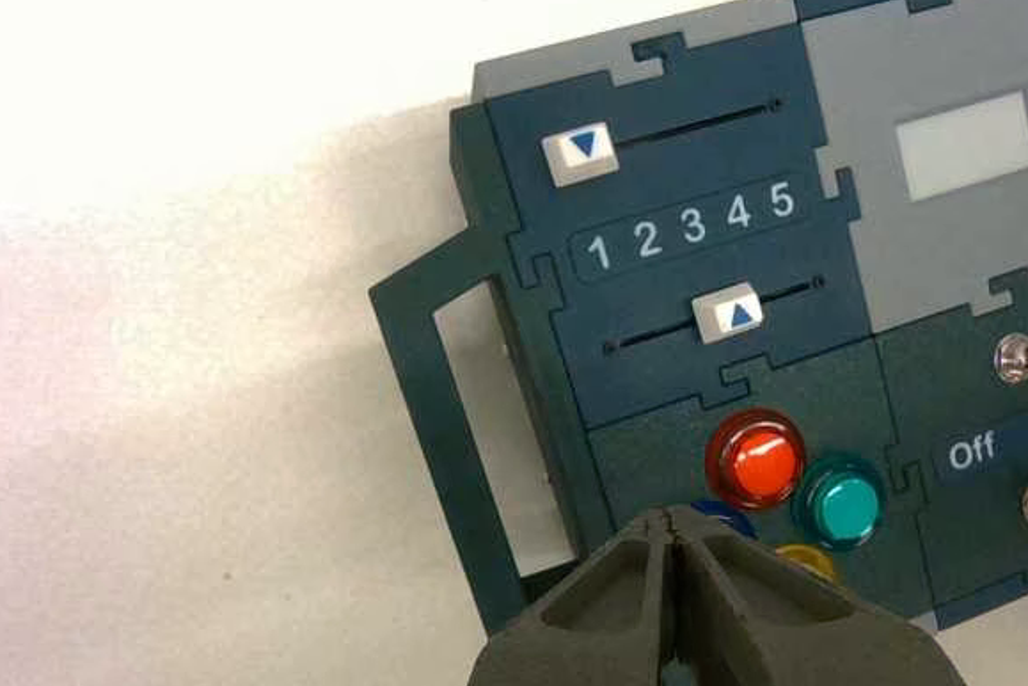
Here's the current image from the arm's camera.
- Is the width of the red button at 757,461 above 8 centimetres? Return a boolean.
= False
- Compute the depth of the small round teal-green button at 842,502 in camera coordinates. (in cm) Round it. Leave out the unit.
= 24
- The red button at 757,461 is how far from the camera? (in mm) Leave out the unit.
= 236
